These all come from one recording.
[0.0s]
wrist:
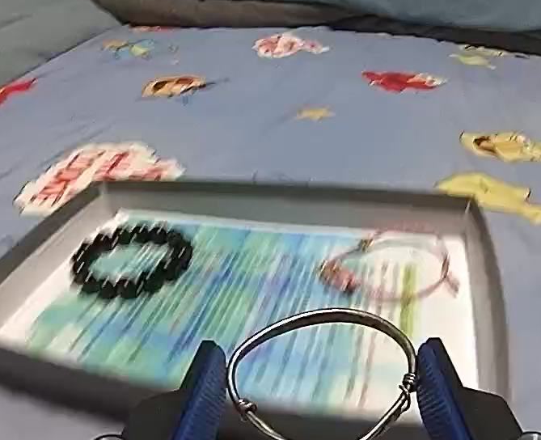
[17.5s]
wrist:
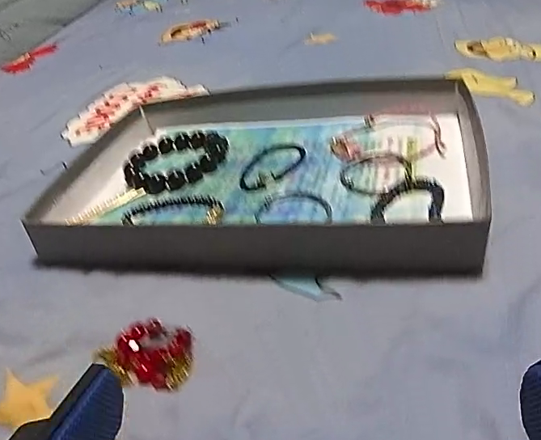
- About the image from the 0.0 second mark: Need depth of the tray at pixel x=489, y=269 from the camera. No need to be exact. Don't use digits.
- twenty-five centimetres
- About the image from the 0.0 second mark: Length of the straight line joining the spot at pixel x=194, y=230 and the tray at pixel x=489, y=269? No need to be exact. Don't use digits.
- twenty-one centimetres
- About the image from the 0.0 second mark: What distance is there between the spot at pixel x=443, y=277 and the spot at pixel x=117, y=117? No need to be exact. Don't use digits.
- forty-eight centimetres
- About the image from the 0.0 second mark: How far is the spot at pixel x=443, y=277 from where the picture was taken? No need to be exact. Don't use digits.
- thirty centimetres
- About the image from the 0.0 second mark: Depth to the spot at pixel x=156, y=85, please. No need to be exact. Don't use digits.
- seventy-four centimetres
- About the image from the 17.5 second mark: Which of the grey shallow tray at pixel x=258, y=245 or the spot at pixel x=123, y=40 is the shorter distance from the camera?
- the grey shallow tray at pixel x=258, y=245
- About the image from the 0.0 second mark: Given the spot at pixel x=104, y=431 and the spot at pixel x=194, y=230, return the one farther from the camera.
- the spot at pixel x=194, y=230
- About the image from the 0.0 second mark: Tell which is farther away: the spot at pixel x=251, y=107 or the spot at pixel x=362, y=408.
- the spot at pixel x=251, y=107
